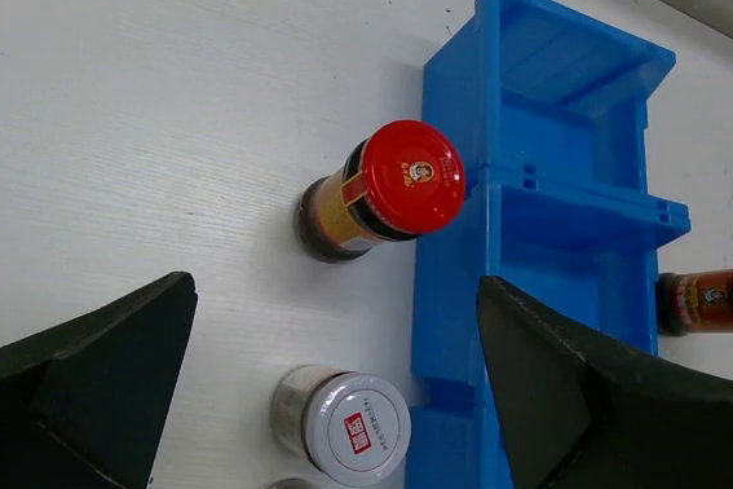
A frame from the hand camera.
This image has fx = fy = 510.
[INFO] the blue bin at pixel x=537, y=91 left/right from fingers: right 18.7 cm
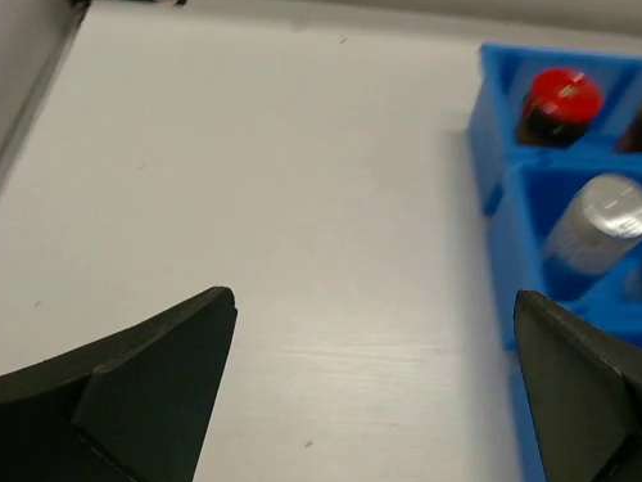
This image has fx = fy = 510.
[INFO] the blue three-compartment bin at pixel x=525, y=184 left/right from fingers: right 12.7 cm
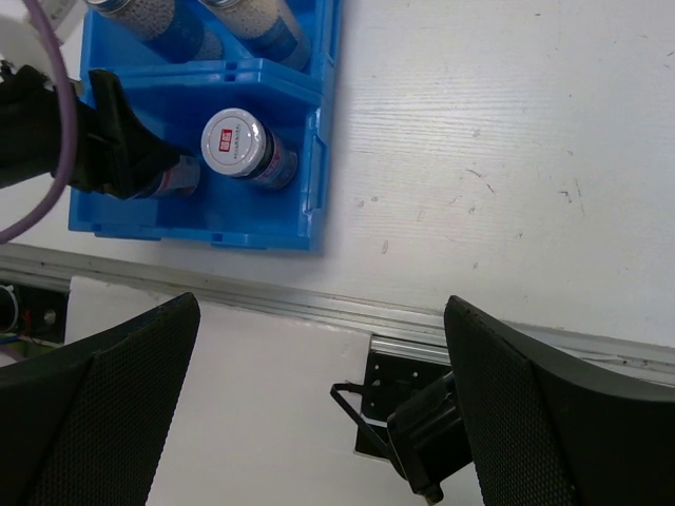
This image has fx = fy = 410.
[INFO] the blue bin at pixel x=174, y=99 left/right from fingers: left 15.8 cm
